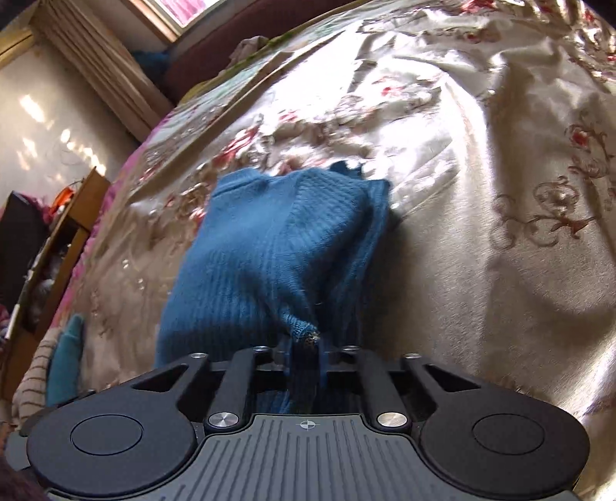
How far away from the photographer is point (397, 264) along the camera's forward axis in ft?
0.62

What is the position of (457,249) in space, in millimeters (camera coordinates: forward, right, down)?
(164, 94, -10)

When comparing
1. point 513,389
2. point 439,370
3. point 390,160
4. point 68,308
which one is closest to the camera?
point 439,370

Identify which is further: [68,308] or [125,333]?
[68,308]

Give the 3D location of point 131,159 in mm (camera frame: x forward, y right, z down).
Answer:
(1012, -768, -460)

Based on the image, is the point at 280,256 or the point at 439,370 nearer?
the point at 439,370

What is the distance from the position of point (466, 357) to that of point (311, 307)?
8.9 cm

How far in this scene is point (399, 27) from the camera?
1.330 feet

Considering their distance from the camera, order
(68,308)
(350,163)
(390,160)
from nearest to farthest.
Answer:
(390,160) < (350,163) < (68,308)

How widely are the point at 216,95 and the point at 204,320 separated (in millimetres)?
971

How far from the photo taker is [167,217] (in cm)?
44.0

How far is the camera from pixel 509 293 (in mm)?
128

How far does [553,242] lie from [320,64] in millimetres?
543

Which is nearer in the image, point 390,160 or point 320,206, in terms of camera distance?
point 320,206

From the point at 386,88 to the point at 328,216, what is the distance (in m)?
0.25

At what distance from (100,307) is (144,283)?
14.6 centimetres

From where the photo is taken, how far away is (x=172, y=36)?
157.8 centimetres

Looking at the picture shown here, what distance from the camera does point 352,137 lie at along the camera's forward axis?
28.8 centimetres

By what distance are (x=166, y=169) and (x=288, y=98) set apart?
315mm

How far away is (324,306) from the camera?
13.8cm

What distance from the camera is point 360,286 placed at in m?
0.14

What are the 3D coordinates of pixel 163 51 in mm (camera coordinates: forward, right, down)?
(1633, -1186, -1745)

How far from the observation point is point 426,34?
1.094 ft
